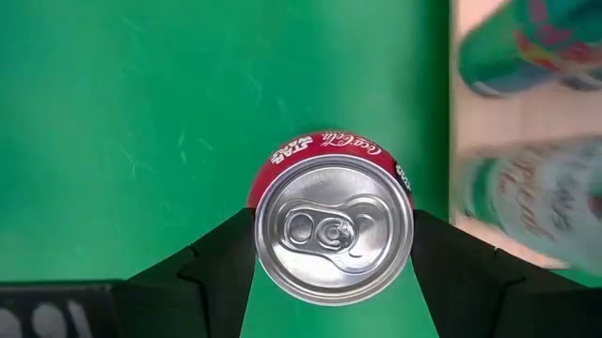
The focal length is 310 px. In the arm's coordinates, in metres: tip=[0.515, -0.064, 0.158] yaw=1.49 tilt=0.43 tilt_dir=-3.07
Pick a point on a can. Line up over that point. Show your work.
Can: at (331, 202)
Where the gripper would land: (333, 222)
Offset right in the image ≈ -0.001 m
Offset up in the image ≈ 0.008 m
Image right, in the arm's axes = (cos(yaw), sin(yaw)) = (cos(1.49), sin(1.49)) = (0.081, 0.997)
Image up, in the arm's axes = (-sin(yaw), cos(yaw)) = (-0.997, 0.081)
Move = offset right × image right + offset up × image up = -0.001 × (0.081, 0.997) + 0.008 × (-0.997, 0.081) = (-0.008, 0.000) m
Target = tip + move = (0.515, -0.064) + (-0.008, 0.000) = (0.507, -0.064) m
Length of the move = √((-0.008)² + 0.000²) = 0.008 m
Already lined up (within 0.02 m)? 0.008 < 0.02, so yes
